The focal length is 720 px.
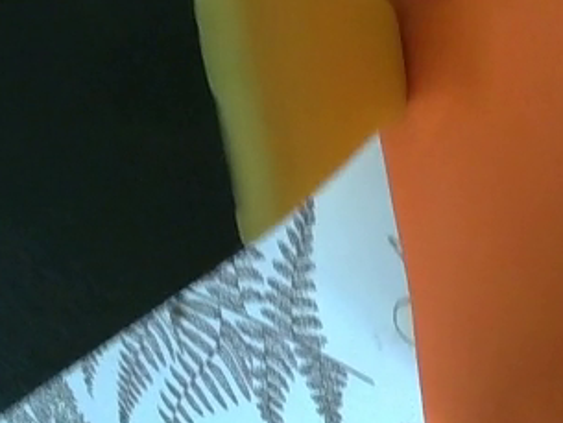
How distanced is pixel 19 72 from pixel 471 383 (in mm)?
76

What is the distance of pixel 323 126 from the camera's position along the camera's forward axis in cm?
8.4

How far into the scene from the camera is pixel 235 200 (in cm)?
7.6

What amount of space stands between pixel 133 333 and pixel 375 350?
0.079 meters

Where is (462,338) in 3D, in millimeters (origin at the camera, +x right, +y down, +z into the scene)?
(27, 19, 106)

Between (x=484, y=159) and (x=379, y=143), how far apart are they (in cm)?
1.9

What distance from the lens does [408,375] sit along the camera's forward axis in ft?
0.382

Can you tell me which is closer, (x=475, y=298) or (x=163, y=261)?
(x=163, y=261)

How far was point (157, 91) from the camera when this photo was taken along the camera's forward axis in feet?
0.238

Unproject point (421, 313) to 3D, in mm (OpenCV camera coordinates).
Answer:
(22, 16, 111)

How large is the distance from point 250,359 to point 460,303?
55 millimetres

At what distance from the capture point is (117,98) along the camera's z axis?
71 millimetres

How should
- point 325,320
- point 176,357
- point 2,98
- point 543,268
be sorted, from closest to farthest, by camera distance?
1. point 2,98
2. point 543,268
3. point 325,320
4. point 176,357

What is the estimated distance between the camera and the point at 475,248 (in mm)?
102

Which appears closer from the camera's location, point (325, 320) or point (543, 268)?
point (543, 268)

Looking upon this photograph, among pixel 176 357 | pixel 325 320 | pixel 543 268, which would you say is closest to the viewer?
pixel 543 268

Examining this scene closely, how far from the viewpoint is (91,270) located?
0.072m

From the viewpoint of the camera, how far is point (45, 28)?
0.226 ft

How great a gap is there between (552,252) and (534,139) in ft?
0.049

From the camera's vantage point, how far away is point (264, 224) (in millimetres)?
77

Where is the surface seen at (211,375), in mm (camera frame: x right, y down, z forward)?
(-16, 37, 158)

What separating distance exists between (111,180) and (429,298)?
2.24 inches

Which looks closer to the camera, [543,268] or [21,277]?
[21,277]
